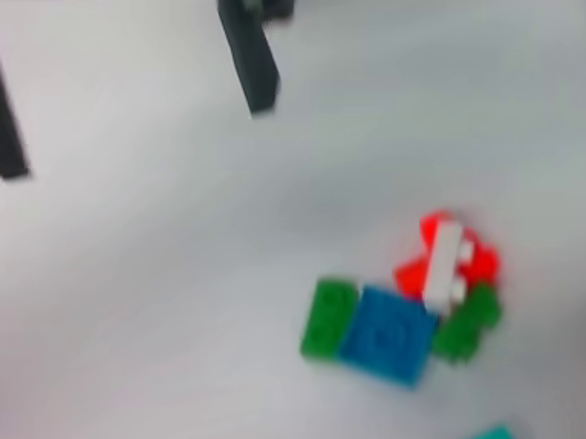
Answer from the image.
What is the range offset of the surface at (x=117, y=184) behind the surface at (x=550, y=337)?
80 millimetres farther.
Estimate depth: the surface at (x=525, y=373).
342 millimetres.
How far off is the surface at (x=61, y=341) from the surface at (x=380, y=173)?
148 millimetres or so.
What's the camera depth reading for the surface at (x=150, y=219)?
The camera is 413 millimetres from the surface at (x=150, y=219).
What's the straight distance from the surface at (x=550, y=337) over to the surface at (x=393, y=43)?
They're about 159 millimetres apart.
